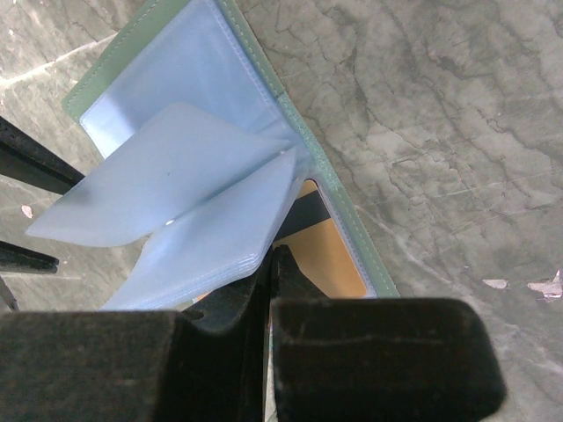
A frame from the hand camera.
Prompt: Which one is less deep in the scene, pixel (383, 273) or pixel (92, 129)?
1) pixel (92, 129)
2) pixel (383, 273)
Response: 2

Prompt: Where along the depth axis is pixel (415, 68), counting from the camera?
1) 0.241 m
2) 0.120 m
3) 0.060 m
Response: 2

Prompt: Work out whether pixel (308, 105) or pixel (66, 83) is the more distant one.
1) pixel (308, 105)
2) pixel (66, 83)
Response: 2

Prompt: What's the distance to pixel (420, 104) from the camera position?
1) 0.252 m
2) 0.122 m
3) 0.029 m
4) 0.059 m
Response: 2

Prompt: what's the real distance pixel (420, 104) to pixel (383, 273)
1) 0.038 m
2) 0.120 m
3) 0.068 m
4) 0.022 m
Response: 3

Prompt: How far away does pixel (548, 288) sit from the point where this was shot?
1) 0.214 m
2) 0.121 m
Response: 2

Prompt: What distance separates pixel (548, 288) from pixel (308, 105)?
1) 0.225 m
2) 0.054 m
3) 0.110 m
Response: 3

Prompt: From pixel (66, 83), how far is pixel (415, 68)?
1) 0.085 m
2) 0.178 m
3) 0.374 m
4) 0.040 m
Response: 2

